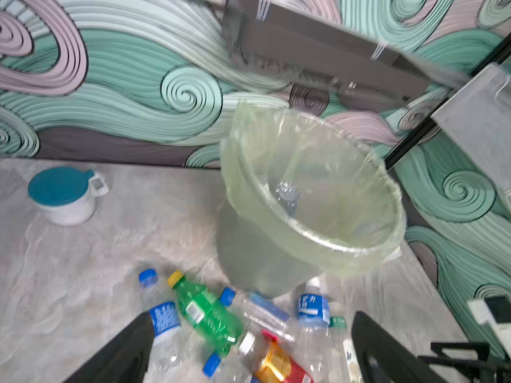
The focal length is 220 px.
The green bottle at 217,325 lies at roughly 37 centimeters from the camera.
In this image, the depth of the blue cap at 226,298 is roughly 41 centimeters.
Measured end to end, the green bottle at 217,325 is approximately 16 centimeters.
